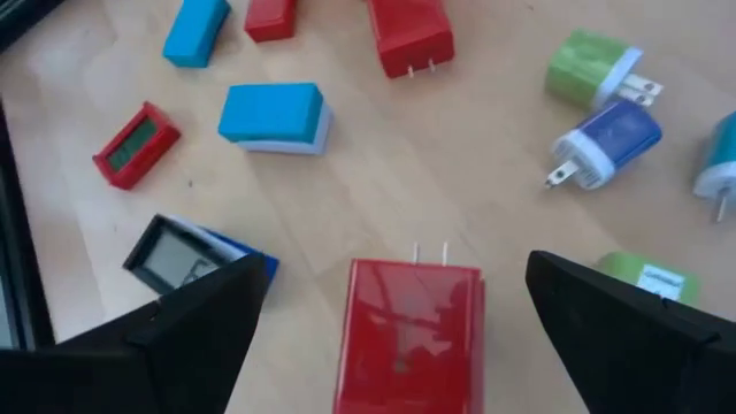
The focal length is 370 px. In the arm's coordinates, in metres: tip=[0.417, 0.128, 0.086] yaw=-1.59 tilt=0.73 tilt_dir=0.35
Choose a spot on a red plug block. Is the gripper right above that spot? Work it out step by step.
Red plug block: at (412, 32)
Where the gripper would land: (414, 276)
Error right in the image ~ -0.007 m
Error up in the image ~ 0.151 m
Image right, in the arm's axes = (cos(yaw), sin(yaw)) = (cos(-1.59), sin(-1.59)) = (-0.019, -1.000)
Image up, in the arm's axes = (-sin(yaw), cos(yaw)) = (1.000, -0.019)
Move = error right * image right + error up * image up = -0.007 * (-0.019, -1.000) + 0.151 * (1.000, -0.019) = (0.151, 0.004) m
Goal = tip + move = (0.417, 0.128) + (0.151, 0.004) = (0.568, 0.132) m
Distance to move = sqrt(0.151**2 + 0.004**2) = 0.151 m
Lined up (within 0.02 m)? 0.151 >= 0.02, so no
